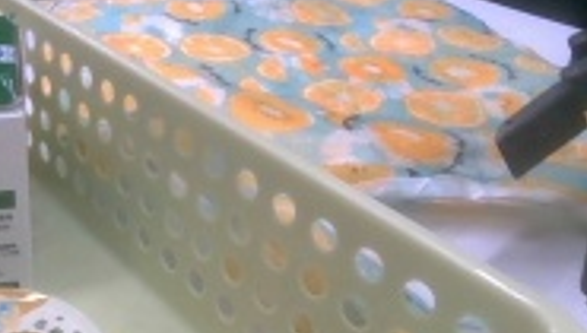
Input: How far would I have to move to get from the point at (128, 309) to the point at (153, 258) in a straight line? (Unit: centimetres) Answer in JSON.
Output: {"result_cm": 2.0}
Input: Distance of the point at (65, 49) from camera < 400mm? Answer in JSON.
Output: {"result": true}
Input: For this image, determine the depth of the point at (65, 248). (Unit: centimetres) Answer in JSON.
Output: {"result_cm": 26.7}
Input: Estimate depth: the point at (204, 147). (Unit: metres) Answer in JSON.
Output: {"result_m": 0.215}
